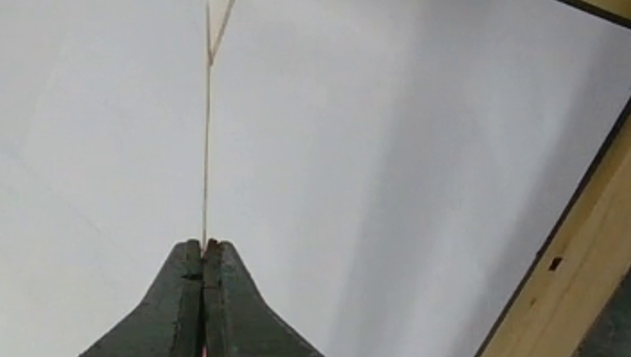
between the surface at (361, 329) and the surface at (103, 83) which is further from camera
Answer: surface at (103, 83)
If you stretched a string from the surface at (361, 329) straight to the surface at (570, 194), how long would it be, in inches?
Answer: 3.2
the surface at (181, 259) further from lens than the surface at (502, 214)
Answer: No.
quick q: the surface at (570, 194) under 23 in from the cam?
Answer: Yes.
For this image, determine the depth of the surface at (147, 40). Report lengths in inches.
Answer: 12.2
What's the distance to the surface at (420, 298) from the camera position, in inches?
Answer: 10.2
